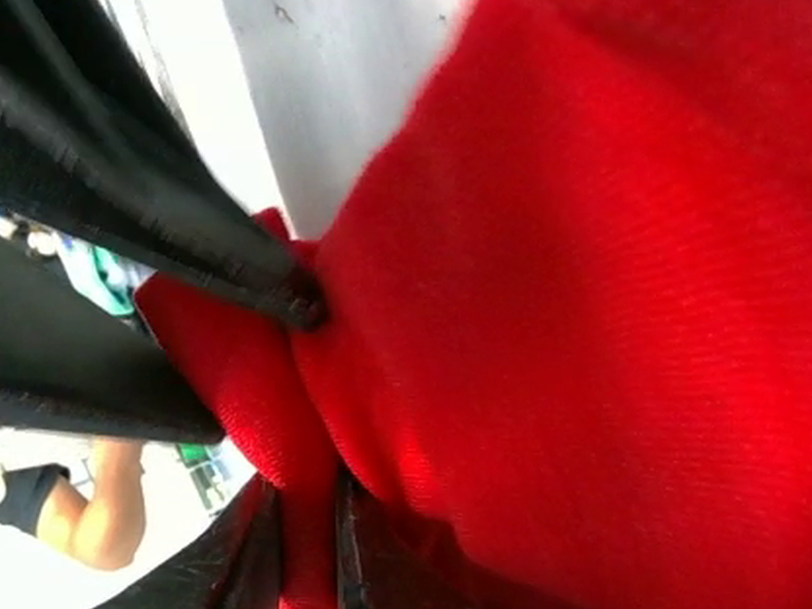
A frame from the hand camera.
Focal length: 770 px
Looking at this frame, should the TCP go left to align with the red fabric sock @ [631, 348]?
no
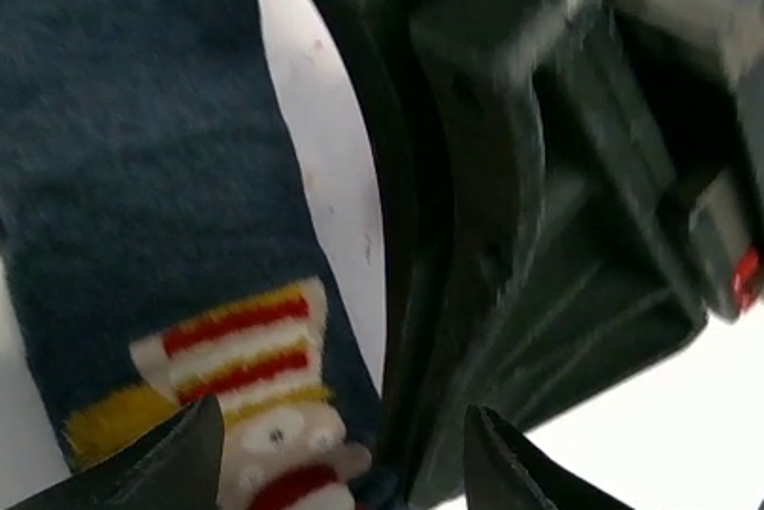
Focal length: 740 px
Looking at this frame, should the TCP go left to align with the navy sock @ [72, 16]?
yes
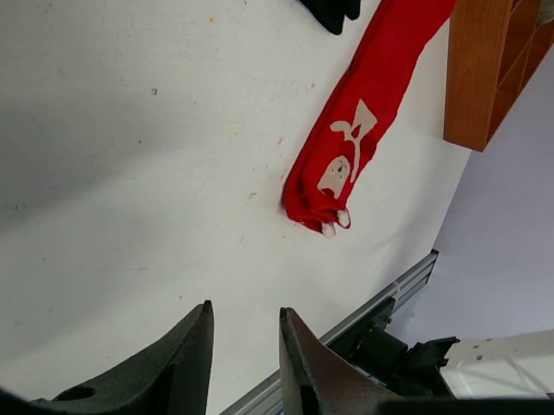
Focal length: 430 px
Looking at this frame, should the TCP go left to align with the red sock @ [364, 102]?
no
